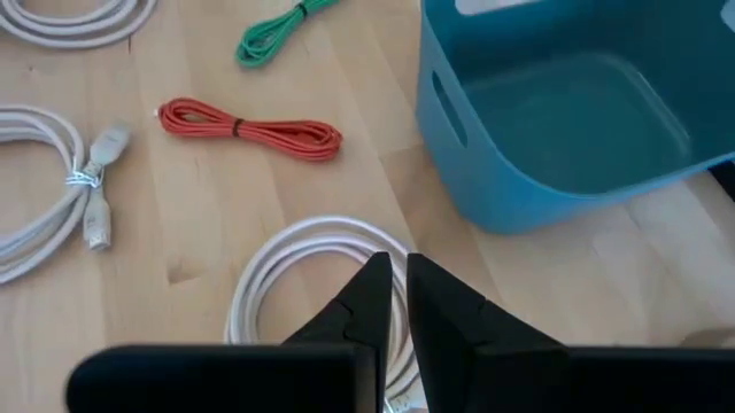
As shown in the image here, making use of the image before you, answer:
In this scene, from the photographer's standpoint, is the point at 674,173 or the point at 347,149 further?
the point at 347,149

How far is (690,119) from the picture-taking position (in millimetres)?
340

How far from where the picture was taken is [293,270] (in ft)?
0.93

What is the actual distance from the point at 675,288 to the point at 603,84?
199 millimetres

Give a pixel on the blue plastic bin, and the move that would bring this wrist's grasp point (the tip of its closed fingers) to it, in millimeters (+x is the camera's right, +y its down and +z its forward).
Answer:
(551, 103), offset (165, -114, 242)

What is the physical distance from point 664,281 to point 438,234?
0.599ft

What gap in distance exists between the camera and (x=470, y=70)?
13.40 inches

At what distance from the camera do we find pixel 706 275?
0.30m

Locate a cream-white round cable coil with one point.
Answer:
(307, 286)

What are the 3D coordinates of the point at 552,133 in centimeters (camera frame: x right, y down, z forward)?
(17.0, -6.5, 33.9)

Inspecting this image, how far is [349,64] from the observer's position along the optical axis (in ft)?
1.20

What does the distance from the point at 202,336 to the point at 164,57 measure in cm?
26.6

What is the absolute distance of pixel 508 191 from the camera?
0.21 m

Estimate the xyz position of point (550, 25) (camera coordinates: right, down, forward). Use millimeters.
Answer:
(161, -156, 323)

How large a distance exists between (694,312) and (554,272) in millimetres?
109

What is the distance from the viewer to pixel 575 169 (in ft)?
1.07

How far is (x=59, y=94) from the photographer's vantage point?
0.34 metres

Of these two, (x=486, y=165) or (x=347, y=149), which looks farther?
(x=347, y=149)

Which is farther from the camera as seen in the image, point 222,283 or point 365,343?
point 222,283
